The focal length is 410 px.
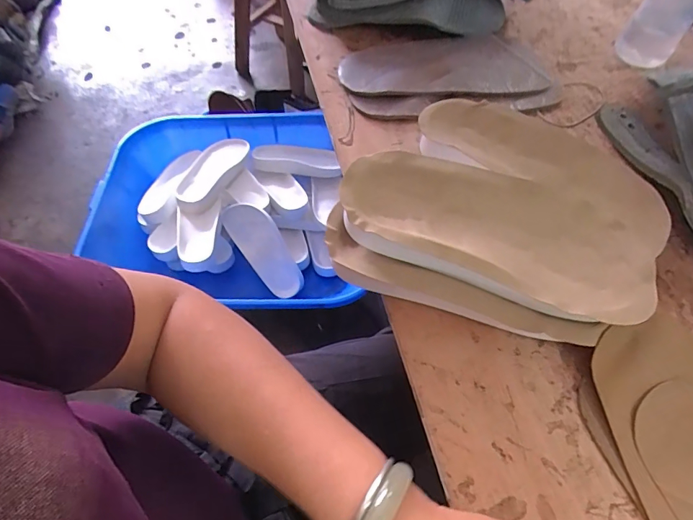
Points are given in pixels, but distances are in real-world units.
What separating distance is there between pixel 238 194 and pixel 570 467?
836 mm

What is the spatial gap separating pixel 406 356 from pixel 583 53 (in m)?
0.482

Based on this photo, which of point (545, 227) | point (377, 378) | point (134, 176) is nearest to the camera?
point (545, 227)

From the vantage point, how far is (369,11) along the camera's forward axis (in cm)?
51.6

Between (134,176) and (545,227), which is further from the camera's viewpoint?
(134,176)

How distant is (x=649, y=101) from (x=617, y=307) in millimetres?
327

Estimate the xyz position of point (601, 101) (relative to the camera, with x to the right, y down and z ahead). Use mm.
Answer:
(303, -189, 492)

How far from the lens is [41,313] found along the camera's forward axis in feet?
0.745

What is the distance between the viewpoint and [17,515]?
0.495 feet

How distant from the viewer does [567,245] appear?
1.102 feet

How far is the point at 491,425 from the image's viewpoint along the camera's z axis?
312 mm

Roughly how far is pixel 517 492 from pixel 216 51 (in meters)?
1.987

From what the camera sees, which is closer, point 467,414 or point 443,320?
point 467,414

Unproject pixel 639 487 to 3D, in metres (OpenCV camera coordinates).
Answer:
(0.205, 0.159, 0.289)

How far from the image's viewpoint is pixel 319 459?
23.5cm

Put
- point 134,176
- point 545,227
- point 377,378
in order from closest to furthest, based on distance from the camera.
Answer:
point 545,227
point 377,378
point 134,176

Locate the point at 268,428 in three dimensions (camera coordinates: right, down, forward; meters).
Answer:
(-0.047, 0.102, 0.249)

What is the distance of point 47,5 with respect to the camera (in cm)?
181.1

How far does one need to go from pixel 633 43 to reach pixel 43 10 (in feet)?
7.528

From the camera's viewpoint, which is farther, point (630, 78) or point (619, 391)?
point (630, 78)

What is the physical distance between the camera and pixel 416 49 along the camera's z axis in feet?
1.703

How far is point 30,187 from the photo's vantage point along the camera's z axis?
1.329m

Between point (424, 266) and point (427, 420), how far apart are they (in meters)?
0.118
